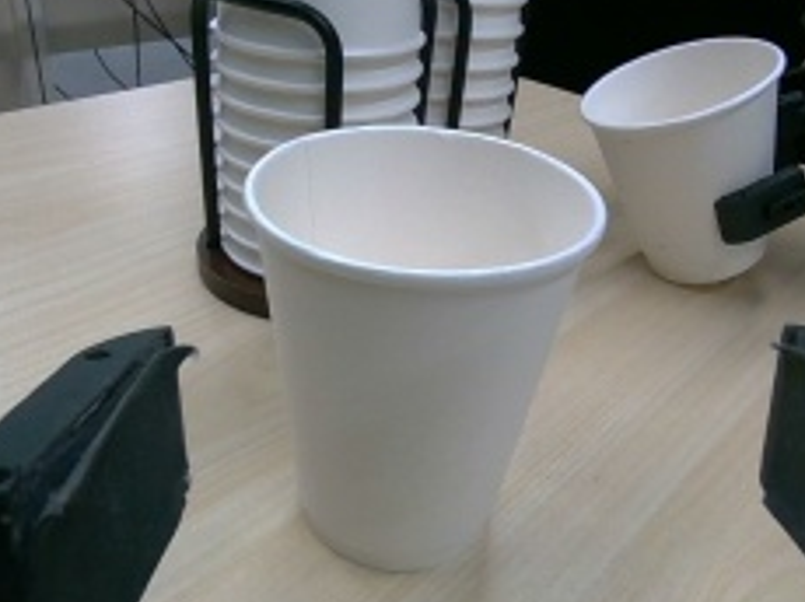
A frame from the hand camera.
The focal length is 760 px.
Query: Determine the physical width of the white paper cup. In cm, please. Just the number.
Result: 7.1
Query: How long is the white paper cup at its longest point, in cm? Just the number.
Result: 12.0
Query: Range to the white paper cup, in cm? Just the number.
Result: 16.2
